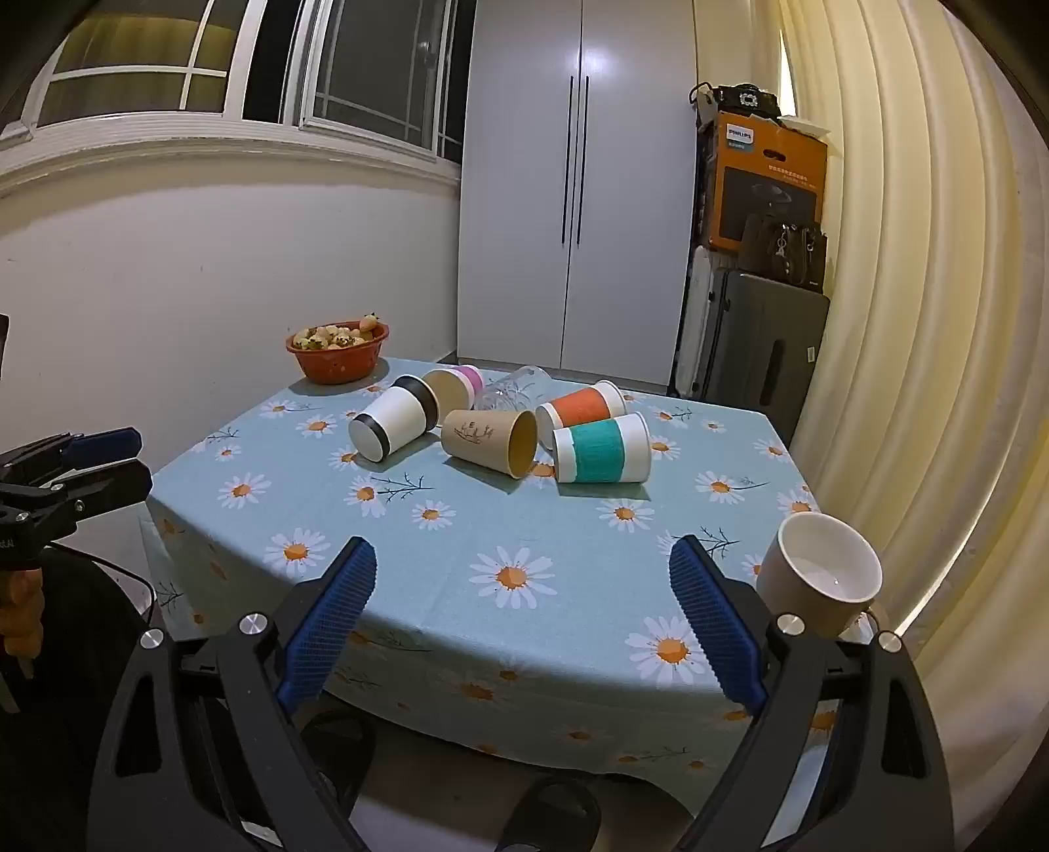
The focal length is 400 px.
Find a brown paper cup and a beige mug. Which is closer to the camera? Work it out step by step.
Brown paper cup: pixel (488, 441), depth ≈ 39.7 cm
Beige mug: pixel (822, 574), depth ≈ 23.9 cm
Compare the depths: 23.9 < 39.7
Closer to the camera: beige mug
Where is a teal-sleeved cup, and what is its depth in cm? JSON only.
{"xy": [602, 449], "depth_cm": 38.6}
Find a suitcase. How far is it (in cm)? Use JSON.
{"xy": [760, 347], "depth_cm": 108.8}
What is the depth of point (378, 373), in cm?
67.3
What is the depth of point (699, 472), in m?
0.444
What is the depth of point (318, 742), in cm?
42.4
